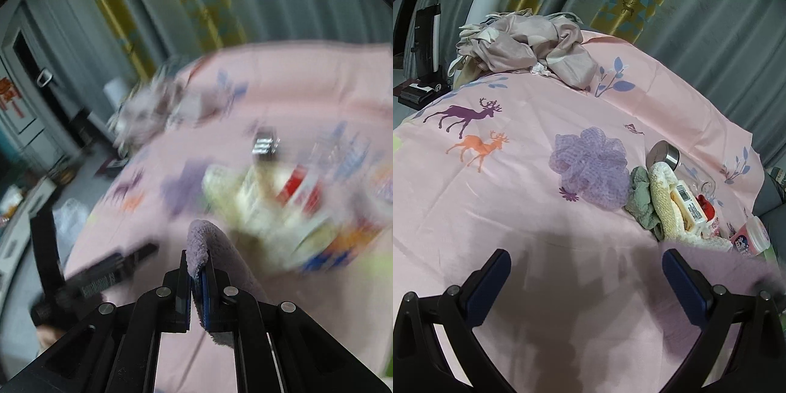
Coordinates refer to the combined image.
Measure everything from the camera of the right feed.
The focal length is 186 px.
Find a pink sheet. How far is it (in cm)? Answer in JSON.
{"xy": [497, 193], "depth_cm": 16.7}
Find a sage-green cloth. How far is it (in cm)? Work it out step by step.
Position in the image: (641, 197)
Opposite edges: (624, 209), (652, 202)
Apparent size = sqrt((652 - 624)^2 + (209 - 202)^2) = 29 px
Physical size ≈ 3.4 cm
Depth = focal length * physical size / apparent size = 186 * 3.4 / 29 = 21.8 cm
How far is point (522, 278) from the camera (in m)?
0.13
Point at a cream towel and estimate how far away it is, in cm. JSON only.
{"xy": [664, 199], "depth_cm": 19.6}
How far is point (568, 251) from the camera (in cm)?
16.8
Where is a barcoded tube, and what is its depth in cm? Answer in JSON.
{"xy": [688, 203], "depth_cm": 21.5}
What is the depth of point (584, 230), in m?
0.19
